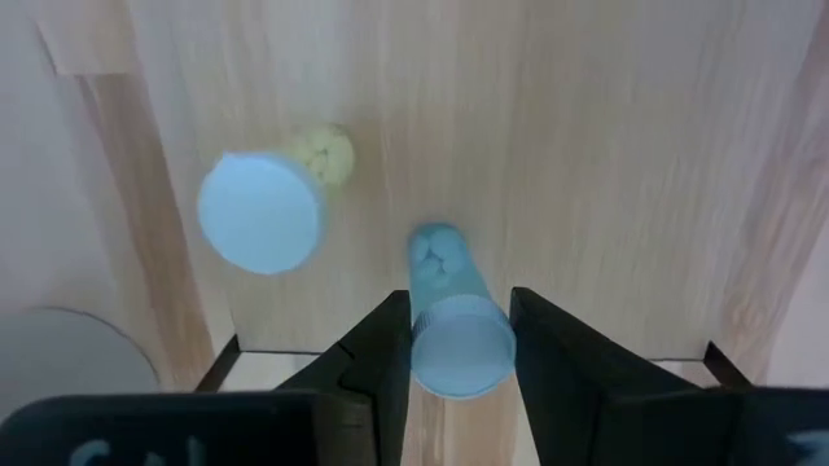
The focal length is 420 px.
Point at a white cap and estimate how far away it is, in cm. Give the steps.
Location: (261, 196)
Endpoints: (198, 213), (324, 213)
Size in the image = 324 - 198 = 126 px
Physical size ~ 2.6 cm
Depth = focal length * physical size / size in the image = 420 * 2.6 / 126 = 8.7 cm
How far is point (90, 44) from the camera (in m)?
0.173
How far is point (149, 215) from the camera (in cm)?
20.4
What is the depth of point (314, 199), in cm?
8.6
